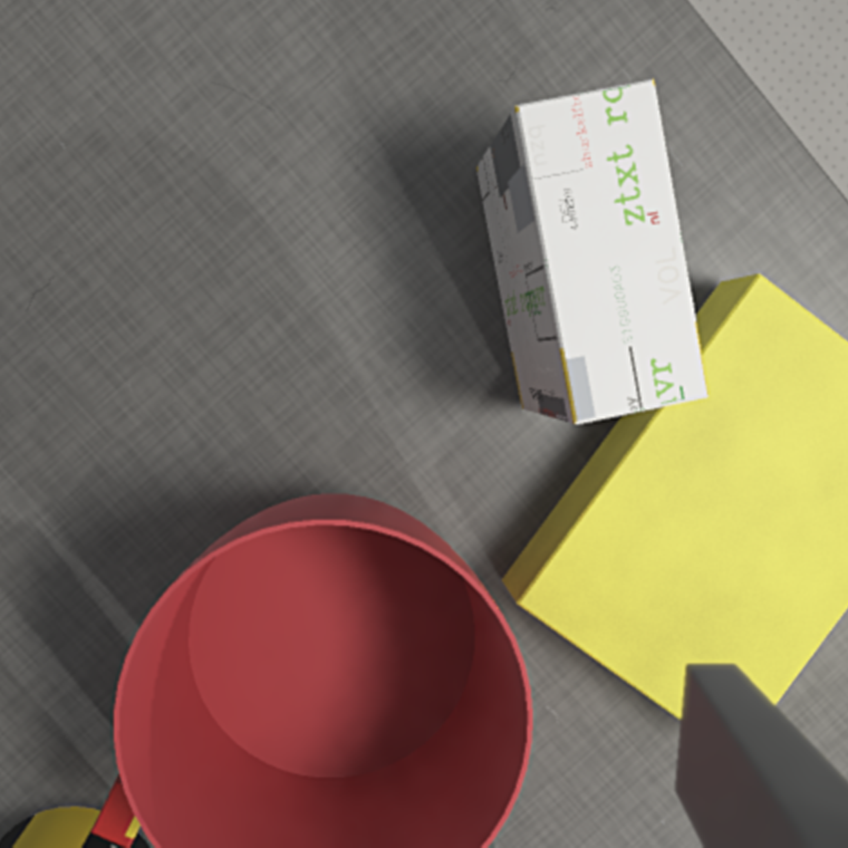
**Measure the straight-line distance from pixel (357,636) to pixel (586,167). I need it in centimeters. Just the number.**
17.9

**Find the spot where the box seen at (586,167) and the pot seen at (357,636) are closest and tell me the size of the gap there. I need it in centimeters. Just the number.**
5.1

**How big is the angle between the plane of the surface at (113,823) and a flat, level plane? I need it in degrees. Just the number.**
0

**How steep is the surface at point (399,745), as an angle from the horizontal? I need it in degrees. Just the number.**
1

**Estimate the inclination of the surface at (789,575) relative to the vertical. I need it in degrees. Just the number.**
90

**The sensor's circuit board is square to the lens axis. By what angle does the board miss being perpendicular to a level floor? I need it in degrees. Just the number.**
84

